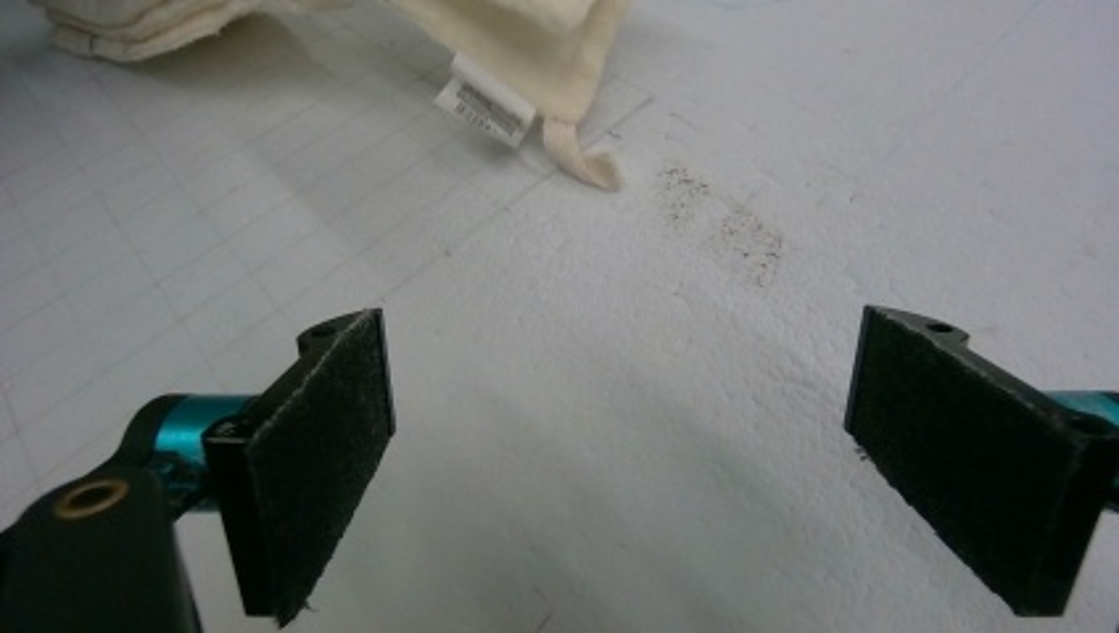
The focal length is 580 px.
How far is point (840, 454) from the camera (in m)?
0.130
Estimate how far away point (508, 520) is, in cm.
12.9
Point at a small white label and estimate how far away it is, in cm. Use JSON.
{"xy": [476, 98], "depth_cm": 18.1}
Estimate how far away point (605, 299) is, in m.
0.160
